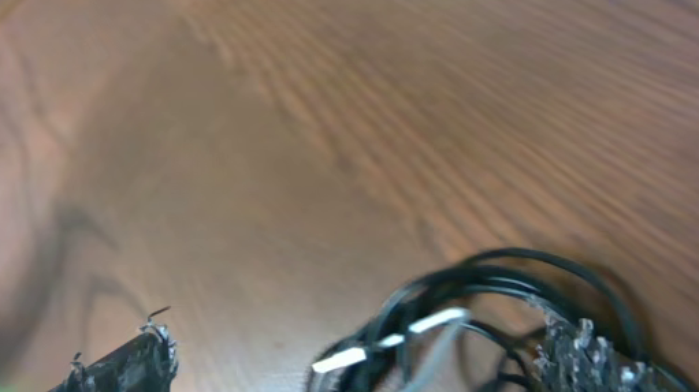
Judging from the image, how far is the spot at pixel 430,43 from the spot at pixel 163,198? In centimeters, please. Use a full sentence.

In the real scene, the spot at pixel 430,43 and the spot at pixel 163,198 are separated by 25.5 centimeters, point to point.

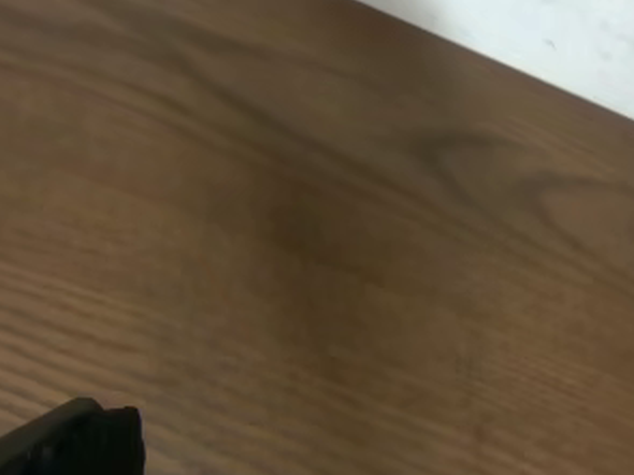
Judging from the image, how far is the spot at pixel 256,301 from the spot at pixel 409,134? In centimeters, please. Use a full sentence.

In the real scene, the spot at pixel 256,301 and the spot at pixel 409,134 are separated by 16.4 centimeters, point to point.

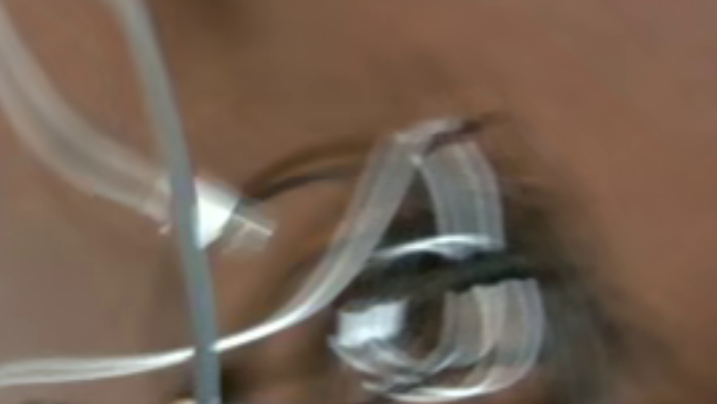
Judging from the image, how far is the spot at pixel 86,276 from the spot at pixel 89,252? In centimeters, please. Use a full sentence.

In the real scene, the spot at pixel 86,276 and the spot at pixel 89,252 are separated by 0.9 centimeters, point to point.

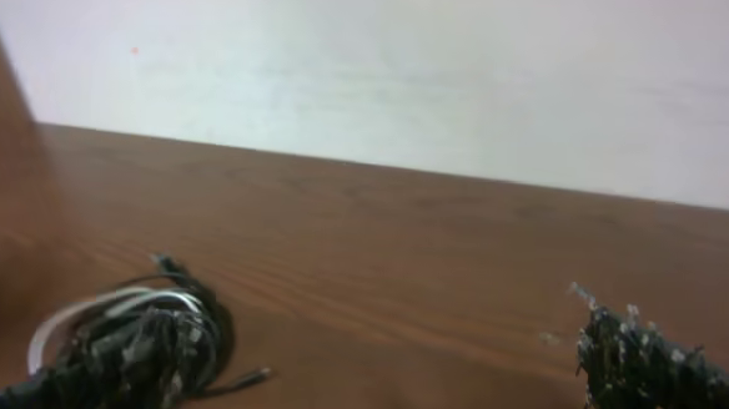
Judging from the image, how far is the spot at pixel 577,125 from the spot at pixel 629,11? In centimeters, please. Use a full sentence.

In the real scene, the spot at pixel 577,125 and the spot at pixel 629,11 are separated by 14.2 centimeters, point to point.

